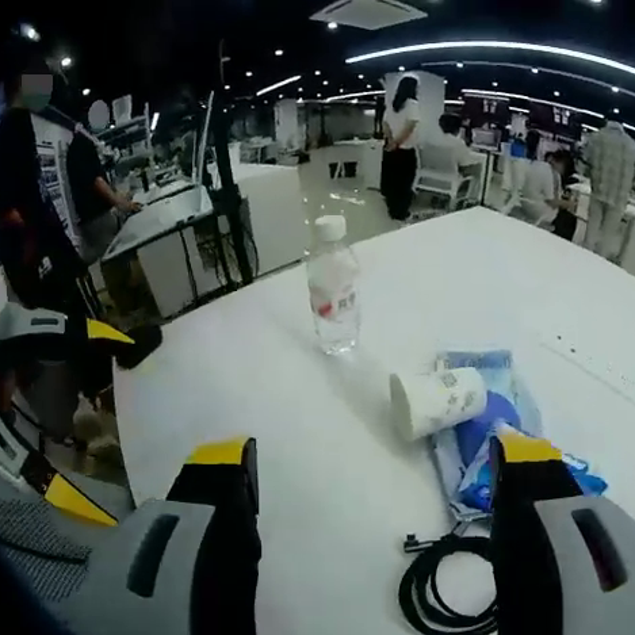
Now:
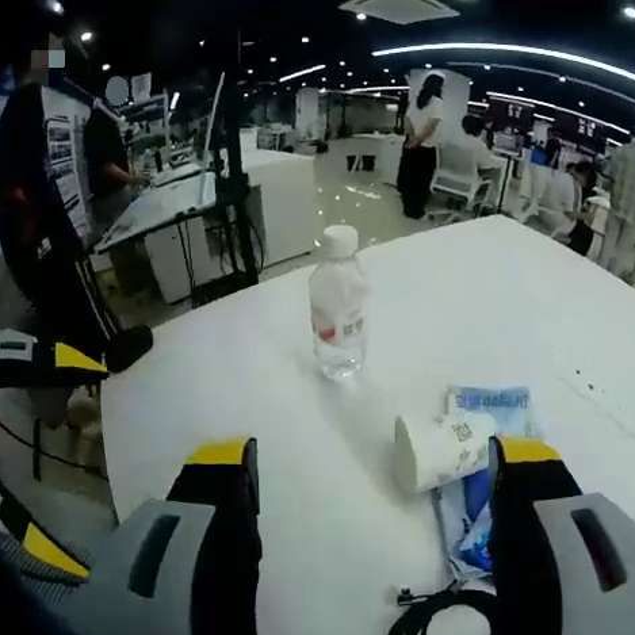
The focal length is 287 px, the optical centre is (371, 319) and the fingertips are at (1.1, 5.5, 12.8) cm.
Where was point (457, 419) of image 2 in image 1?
[444, 371]
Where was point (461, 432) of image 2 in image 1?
[447, 381]
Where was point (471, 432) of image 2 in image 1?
[457, 380]
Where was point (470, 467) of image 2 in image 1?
[460, 413]
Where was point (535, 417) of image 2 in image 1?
[519, 376]
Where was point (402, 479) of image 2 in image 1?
[400, 428]
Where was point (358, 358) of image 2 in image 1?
[353, 332]
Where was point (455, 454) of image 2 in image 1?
[444, 400]
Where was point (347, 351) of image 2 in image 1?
[343, 325]
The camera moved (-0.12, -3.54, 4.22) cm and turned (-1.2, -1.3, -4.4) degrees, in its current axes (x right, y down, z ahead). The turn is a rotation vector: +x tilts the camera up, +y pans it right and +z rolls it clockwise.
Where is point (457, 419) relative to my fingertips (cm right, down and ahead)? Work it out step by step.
Match in image 1: (444, 371)
Lens distortion: too large to triangulate
Estimated depth ≈ 22.7 cm
Right of the camera ≈ 7.4 cm
Down from the camera ≈ 8.6 cm
Offset = (right, down, depth) - fingertips = (7.4, 8.6, 22.7) - (1.1, 5.5, 12.8) = (6.3, 3.1, 9.9) cm
Between the fingers? no
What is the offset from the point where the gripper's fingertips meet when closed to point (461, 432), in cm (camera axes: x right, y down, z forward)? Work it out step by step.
Match in image 1: (447, 381)
Lens distortion: too large to triangulate
Estimated depth ≈ 21.3 cm
Right of the camera ≈ 7.3 cm
Down from the camera ≈ 9.3 cm
Offset = (right, down, depth) - fingertips = (7.3, 9.3, 21.3) - (1.1, 5.5, 12.8) = (6.2, 3.8, 8.5) cm
Between the fingers? no
